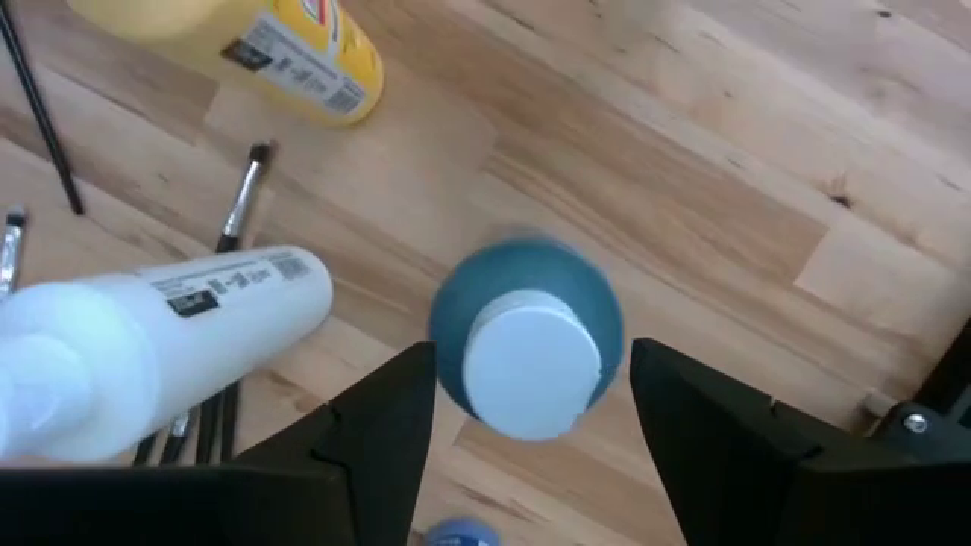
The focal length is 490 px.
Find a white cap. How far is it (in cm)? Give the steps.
Position in the image: (531, 366)
Edge pixels: (468, 338), (592, 393)
Size in the image = √((592 − 468)² + (393 − 338)²) = 136 px
Actual size ≈ 2.6 cm
Distance = focal length × actual size / size in the image = 490 × 2.6 / 136 = 9.4 cm
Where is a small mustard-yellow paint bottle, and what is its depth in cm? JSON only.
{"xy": [284, 46], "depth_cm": 14.6}
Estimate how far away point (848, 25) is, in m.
0.23
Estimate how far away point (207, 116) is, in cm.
24.9
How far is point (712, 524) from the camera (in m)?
0.07
